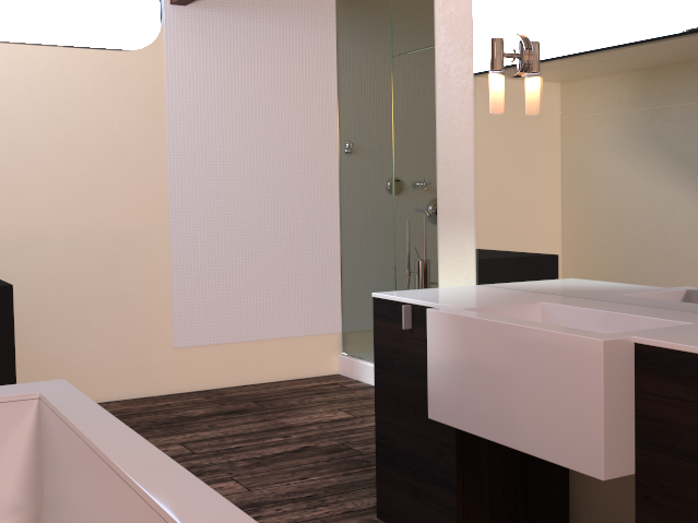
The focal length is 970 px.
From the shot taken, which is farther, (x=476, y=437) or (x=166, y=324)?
(x=166, y=324)

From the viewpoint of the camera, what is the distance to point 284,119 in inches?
229

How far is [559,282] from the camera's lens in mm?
2551

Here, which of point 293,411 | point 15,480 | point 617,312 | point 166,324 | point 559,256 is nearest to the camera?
point 617,312

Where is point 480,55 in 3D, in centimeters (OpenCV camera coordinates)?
(39, -61, 283)

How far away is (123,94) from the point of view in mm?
5389

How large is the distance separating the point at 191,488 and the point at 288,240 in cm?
431

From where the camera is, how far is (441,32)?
3.03m

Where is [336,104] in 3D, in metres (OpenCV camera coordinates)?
(-0.07, -0.97, 5.98)

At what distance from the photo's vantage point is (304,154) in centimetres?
589

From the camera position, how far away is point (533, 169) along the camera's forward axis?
2.63 metres

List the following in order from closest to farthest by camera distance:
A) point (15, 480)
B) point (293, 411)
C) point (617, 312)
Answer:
point (617, 312)
point (15, 480)
point (293, 411)

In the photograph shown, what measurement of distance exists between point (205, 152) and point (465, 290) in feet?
10.5

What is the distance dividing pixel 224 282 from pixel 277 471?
1.90 meters

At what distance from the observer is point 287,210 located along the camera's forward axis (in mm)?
5859

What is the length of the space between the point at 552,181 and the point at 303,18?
3.63 metres

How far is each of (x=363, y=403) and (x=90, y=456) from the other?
132 inches

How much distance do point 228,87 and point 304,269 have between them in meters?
1.17

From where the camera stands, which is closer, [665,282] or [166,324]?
[665,282]

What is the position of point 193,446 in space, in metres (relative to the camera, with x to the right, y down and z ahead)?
(-0.70, 0.83, 4.45)

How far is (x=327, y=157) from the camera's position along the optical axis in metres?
5.96

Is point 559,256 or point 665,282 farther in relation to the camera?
point 559,256

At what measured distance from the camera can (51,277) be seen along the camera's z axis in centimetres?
527
